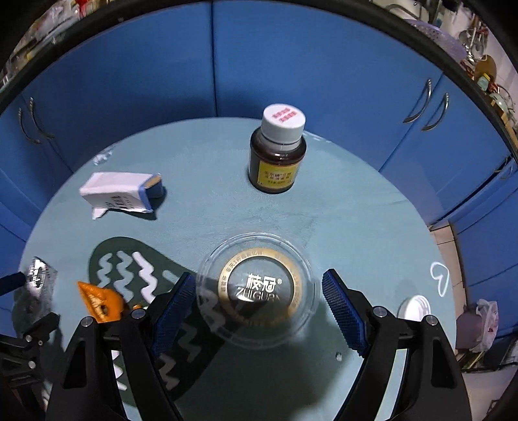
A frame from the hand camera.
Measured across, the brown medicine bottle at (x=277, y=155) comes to 4 cm.
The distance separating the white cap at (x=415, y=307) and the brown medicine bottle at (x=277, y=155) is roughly 17 cm.
